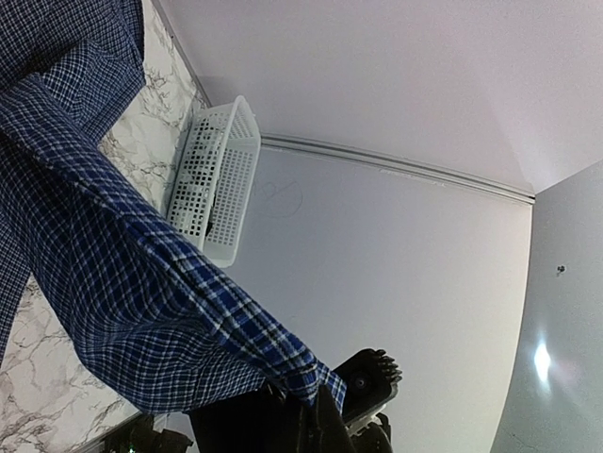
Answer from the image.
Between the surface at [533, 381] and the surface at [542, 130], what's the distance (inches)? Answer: 79.8 in
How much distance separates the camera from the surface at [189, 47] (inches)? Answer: 20.2 in
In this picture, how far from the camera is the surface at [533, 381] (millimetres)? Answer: 1670 mm
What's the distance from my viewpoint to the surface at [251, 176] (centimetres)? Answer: 81.2 cm
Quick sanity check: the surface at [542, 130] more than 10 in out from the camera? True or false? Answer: True
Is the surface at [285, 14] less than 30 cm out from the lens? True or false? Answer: False
